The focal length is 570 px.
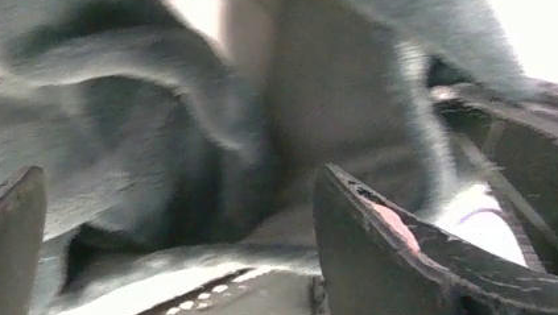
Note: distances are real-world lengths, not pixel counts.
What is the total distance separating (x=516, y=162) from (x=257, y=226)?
0.110 meters

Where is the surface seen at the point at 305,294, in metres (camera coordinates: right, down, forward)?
(0.020, 0.119, 0.523)

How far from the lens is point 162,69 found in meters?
0.184

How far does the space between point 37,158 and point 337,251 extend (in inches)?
4.99

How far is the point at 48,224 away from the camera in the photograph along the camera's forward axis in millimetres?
198

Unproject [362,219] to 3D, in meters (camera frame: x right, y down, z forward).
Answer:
(0.015, 0.012, 0.114)

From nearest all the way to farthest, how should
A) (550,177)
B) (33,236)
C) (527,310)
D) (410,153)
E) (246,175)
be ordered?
(527,310), (33,236), (550,177), (410,153), (246,175)

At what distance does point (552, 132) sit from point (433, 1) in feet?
0.143

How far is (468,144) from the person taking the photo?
0.173 metres

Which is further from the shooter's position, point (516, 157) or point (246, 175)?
point (246, 175)

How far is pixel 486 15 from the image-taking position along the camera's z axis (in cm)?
14.9

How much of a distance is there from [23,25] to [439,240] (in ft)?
0.424

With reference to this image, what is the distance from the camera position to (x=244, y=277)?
1.481 ft

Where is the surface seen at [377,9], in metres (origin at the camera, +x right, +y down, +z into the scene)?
(0.025, -0.038, 0.150)

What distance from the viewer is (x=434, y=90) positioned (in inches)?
6.70

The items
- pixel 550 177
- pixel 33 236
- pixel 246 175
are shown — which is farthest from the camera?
pixel 246 175

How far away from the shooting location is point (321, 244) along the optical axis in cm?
14.7

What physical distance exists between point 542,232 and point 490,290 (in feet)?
0.354

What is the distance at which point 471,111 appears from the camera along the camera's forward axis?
16.3 cm

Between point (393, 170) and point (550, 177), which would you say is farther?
point (393, 170)

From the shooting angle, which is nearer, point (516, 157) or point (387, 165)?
point (516, 157)

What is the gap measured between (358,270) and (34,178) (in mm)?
77

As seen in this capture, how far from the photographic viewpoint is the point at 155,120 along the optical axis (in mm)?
221
